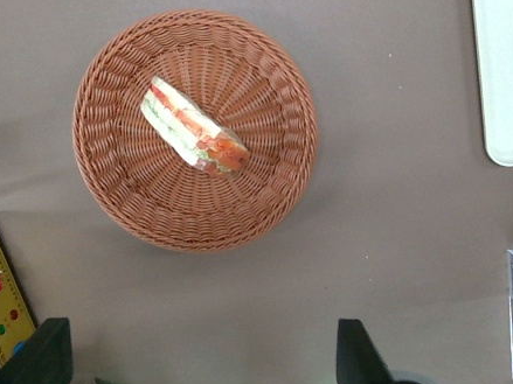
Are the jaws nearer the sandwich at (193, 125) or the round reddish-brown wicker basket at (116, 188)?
sandwich

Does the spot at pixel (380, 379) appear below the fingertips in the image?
yes

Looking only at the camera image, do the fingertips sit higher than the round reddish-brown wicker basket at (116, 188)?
no

